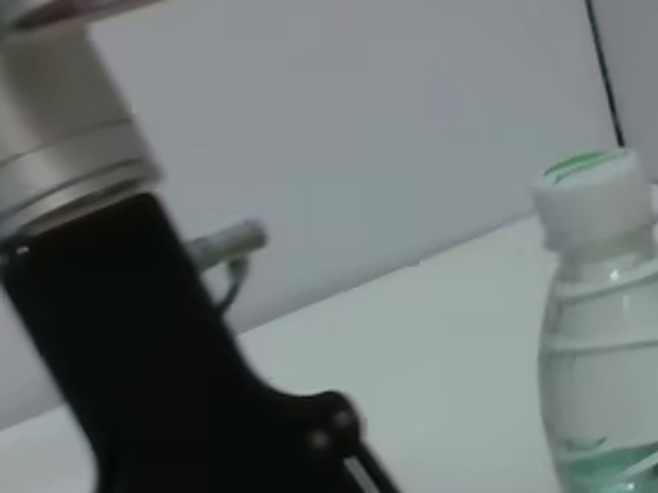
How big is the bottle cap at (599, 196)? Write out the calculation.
Real size ≈ 3.1 cm
Opposite edges: (539, 211), (649, 184)
Size in pixels = √((649 - 539)² + (211 - 184)²) = 113 px
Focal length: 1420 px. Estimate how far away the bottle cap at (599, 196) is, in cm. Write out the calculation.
Distance = focal length · real size / size in pixels = 1420 · 3.1 / 113 = 39.0 cm
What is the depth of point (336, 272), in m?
0.945
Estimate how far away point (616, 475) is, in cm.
40.5
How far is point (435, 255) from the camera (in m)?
0.968
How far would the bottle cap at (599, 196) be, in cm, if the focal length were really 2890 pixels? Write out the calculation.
Distance = focal length · real size / size in pixels = 2890 · 3.1 / 113 = 79.3 cm
